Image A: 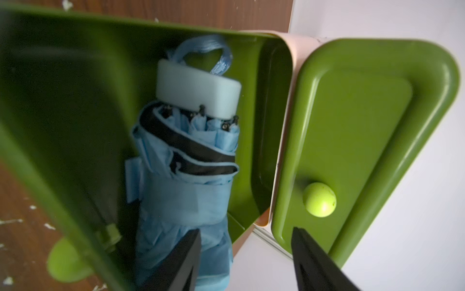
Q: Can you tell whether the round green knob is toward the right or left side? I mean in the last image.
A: right
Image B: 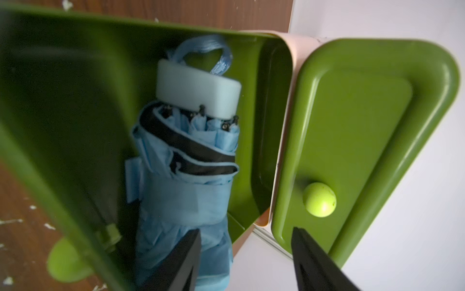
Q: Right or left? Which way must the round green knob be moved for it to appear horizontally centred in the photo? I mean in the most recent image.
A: left
